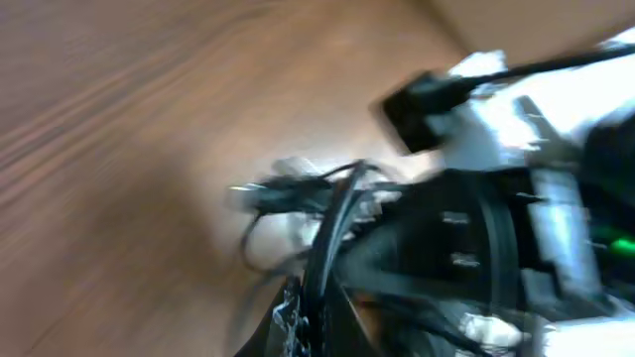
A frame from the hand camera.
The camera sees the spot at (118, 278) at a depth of 0.214 m.
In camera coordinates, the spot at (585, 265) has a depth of 0.138 m.
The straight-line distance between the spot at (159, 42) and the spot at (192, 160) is 0.113 m.
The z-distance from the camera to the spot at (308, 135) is 0.345 m.
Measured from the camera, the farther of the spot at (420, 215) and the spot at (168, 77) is the spot at (168, 77).
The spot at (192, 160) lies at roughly 0.267 m from the camera.
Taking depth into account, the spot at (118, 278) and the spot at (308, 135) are 0.213 m apart.
